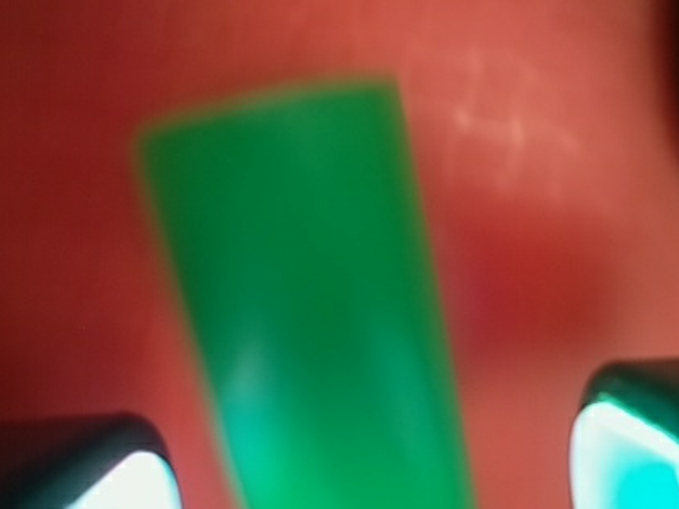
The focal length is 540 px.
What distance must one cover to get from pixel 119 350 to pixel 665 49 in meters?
0.10

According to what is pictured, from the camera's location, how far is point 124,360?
0.295ft

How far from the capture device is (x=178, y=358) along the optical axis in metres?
0.09

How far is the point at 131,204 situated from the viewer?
8.7cm

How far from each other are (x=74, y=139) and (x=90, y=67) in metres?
0.01

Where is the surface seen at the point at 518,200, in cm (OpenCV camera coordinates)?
(3.1, -0.9, 9.2)

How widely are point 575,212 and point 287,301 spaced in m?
0.05

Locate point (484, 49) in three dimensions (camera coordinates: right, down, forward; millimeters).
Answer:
(24, -34, 87)

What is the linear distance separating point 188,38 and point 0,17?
0.03 m

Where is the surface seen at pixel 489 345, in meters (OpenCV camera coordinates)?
(0.027, 0.016, 0.094)

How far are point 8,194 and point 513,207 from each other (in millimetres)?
82

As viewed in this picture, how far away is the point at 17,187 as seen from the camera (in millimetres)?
85

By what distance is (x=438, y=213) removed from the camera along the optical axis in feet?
0.30

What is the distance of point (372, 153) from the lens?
8.5 centimetres

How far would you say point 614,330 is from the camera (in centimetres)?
9.5

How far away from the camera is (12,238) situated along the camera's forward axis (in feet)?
0.28

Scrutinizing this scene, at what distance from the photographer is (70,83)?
0.08 metres
